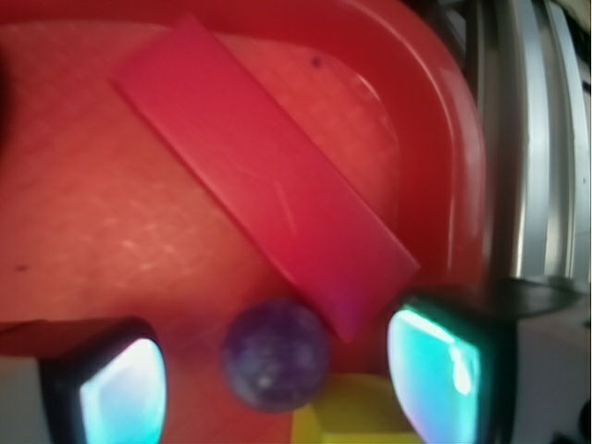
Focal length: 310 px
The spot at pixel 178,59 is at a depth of 7.9 cm.
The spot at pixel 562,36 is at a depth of 8.9 cm.
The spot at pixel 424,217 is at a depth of 8.5 cm.
